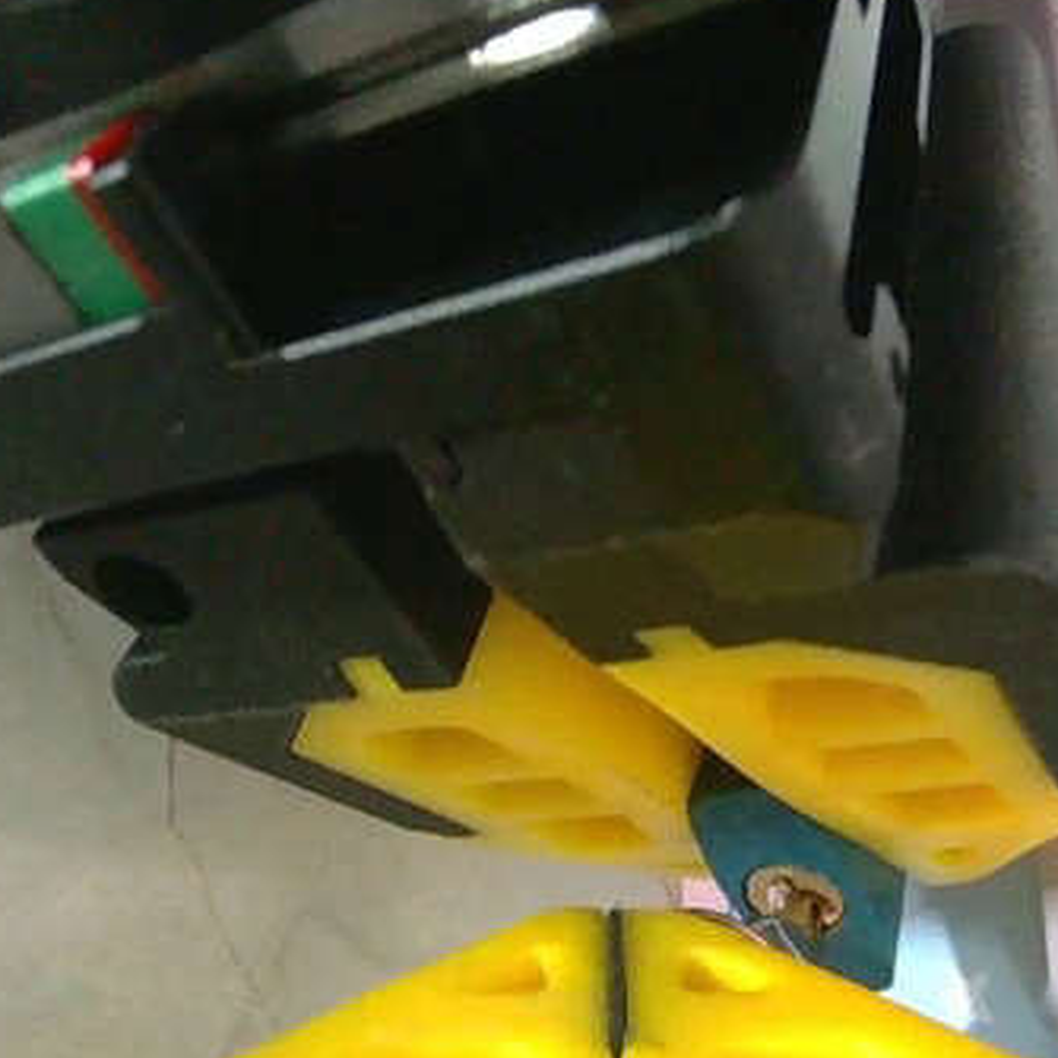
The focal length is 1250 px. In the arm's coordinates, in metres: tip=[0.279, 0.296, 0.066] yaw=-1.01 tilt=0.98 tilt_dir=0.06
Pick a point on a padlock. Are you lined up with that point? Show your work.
Padlock: pixel (799, 898)
Where the gripper would land if lowered vertically: (323, 983)
Gap right in the image ~ 0.015 m
Gap up in the image ~ 0.006 m
Image right, in the arm's axes = (cos(yaw), sin(yaw)) = (cos(-1.01), sin(-1.01)) = (0.532, -0.847)
Image up, in the arm's axes = (-sin(yaw), cos(yaw)) = (0.847, 0.532)
Move = gap right * image right + gap up * image up = 0.015 * (0.532, -0.847) + 0.006 * (0.847, 0.532) = (0.013, -0.010) m
New position = tip + move = (0.279, 0.296) + (0.013, -0.010) = (0.292, 0.286) m
Distance to move = sqrt(0.013**2 + (-0.010)**2) = 0.016 m
Lined up (within 0.02 m)? 0.016 < 0.02, so yes
